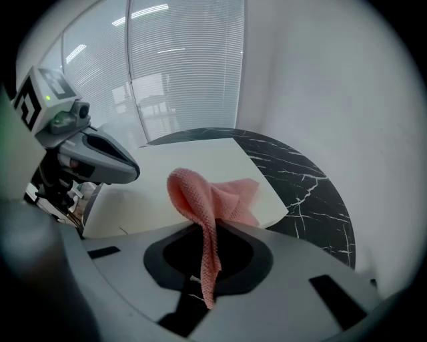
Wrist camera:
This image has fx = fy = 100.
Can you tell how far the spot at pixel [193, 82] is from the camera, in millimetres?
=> 768
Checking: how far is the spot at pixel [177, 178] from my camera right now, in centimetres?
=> 9.7
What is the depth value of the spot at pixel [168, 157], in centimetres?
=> 21.8
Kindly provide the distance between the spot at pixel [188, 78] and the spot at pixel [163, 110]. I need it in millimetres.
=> 401
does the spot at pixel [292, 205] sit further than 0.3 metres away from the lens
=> No.
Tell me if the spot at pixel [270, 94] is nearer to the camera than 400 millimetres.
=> No.
